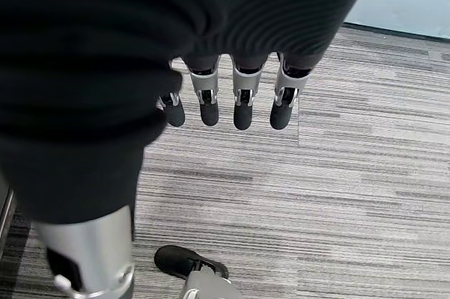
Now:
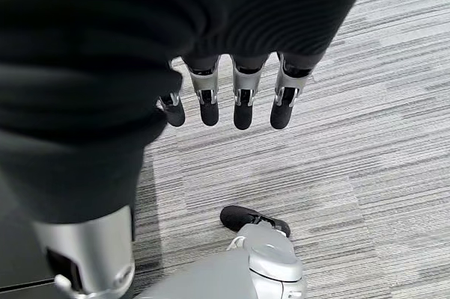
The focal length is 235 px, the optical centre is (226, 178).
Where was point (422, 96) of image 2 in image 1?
[391, 198]
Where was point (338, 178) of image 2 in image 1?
[286, 254]
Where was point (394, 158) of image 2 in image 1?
[344, 253]
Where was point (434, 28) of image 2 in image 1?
[425, 136]
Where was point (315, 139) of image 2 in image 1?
[279, 206]
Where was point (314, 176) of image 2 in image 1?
[264, 244]
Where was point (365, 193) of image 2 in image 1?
[306, 279]
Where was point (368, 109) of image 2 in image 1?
[338, 194]
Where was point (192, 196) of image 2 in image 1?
hidden
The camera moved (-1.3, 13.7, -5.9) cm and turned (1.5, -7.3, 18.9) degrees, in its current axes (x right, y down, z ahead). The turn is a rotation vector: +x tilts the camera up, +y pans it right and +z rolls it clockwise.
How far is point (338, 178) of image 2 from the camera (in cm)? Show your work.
Match in image 1: (286, 254)
Lens distortion: small
Corrected for the turn = (286, 254) rotated by (-1.5, 7.3, -18.9) degrees = (343, 235)
Disparity in y = 235 - 178 = 57 px
Pixels from centre = 235 - 178 = 57 px
Depth = (focal length * move down - pixels from centre * move ahead) / disparity = (235 * 13.7 - 57 * (-5.9)) / 57 = (3219.5 - (-336.3)) / 57 = 3555.8 / 57 = 62.4 cm
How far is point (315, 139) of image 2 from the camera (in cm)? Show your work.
Match in image 1: (279, 206)
Lens distortion: small
Corrected for the turn = (279, 206) rotated by (-1.5, 7.3, -18.9) degrees = (319, 189)
Disparity in y = 189 - 139 = 50 px
Pixels from centre = 189 - 178 = 11 px
Depth = (focal length * move down - pixels from centre * move ahead) / disparity = (235 * 13.7 - 11 * (-5.9)) / 50 = (3219.5 - (-64.9)) / 50 = 3284.4 / 50 = 65.7 cm
